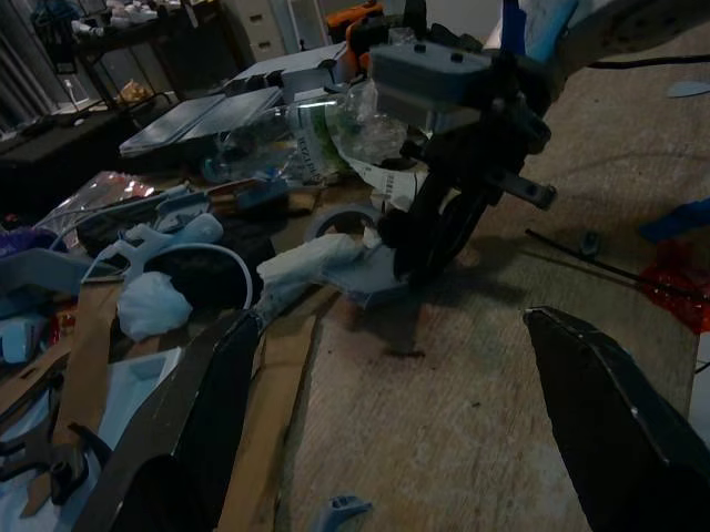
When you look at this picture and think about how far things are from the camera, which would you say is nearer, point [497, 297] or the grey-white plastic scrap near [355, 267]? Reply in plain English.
Comparing how far point [497, 297] and the grey-white plastic scrap near [355, 267] are from the camera, the nearer is point [497, 297].
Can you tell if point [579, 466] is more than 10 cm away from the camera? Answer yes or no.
no
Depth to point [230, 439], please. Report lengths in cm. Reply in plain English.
The distance between the lens and point [230, 439] is 8.4 cm.
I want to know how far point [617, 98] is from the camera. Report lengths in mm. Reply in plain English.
From the viewpoint of this photo, point [617, 98] is 421 mm away.
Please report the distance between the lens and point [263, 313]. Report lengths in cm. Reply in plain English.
Point [263, 313] has a depth from the camera of 30.1 cm.
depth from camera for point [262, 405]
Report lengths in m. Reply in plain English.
Looking through the camera, point [262, 405] is about 0.246 m away.
